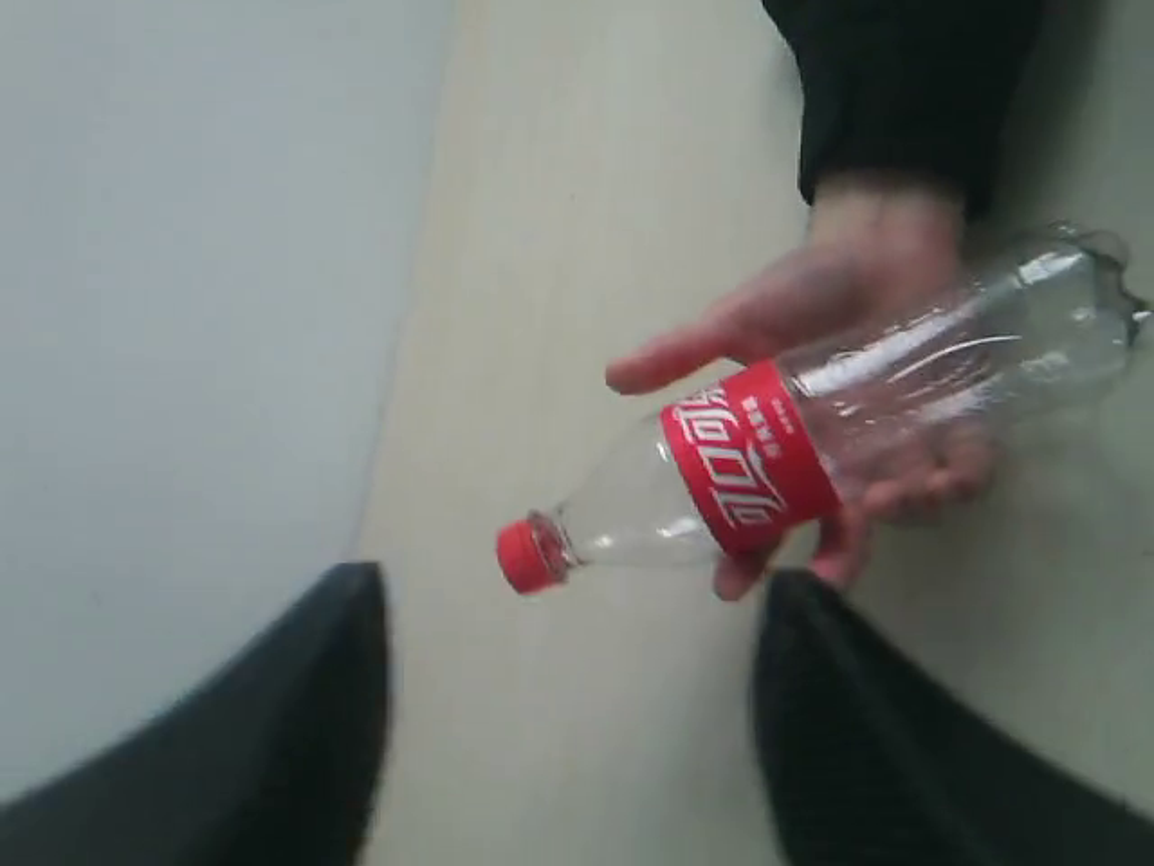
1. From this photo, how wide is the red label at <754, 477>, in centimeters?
Just about 3.7cm.
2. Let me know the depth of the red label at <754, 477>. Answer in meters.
About 0.252m.
